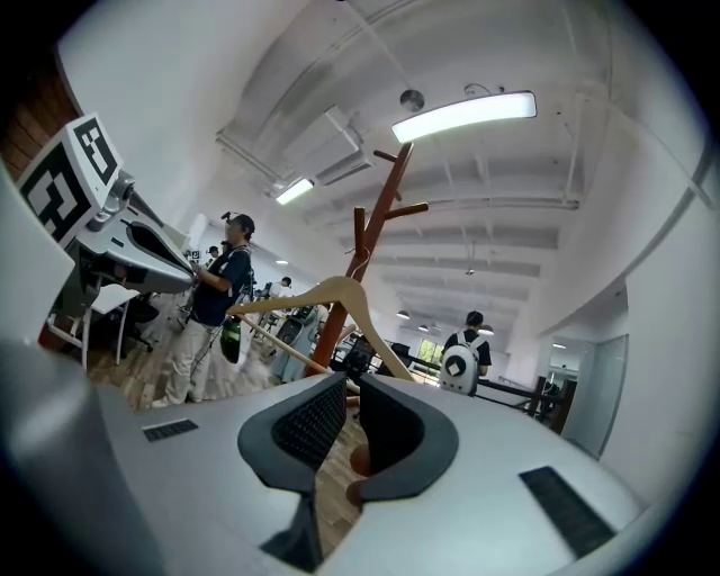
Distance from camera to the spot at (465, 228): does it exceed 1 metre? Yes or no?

yes

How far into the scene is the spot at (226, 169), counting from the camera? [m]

2.567 metres

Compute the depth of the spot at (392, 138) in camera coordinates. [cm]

159.0 centimetres

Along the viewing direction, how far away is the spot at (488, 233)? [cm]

264.6 centimetres

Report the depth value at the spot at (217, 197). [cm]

269.6 centimetres

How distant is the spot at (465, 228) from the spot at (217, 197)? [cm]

500.2 centimetres

